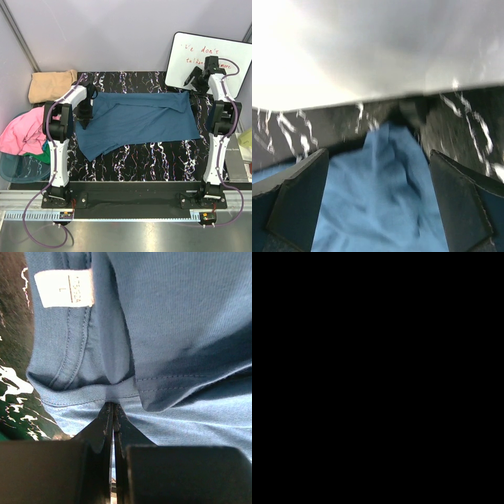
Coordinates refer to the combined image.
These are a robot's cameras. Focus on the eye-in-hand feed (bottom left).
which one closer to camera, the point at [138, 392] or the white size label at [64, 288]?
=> white size label at [64, 288]
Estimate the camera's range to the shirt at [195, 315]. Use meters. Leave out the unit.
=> 0.081
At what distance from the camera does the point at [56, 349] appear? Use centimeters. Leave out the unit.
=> 10.6
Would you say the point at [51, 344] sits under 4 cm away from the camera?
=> no
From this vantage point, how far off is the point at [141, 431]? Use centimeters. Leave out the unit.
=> 16.6
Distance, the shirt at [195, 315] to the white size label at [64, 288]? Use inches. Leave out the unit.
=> 2.1
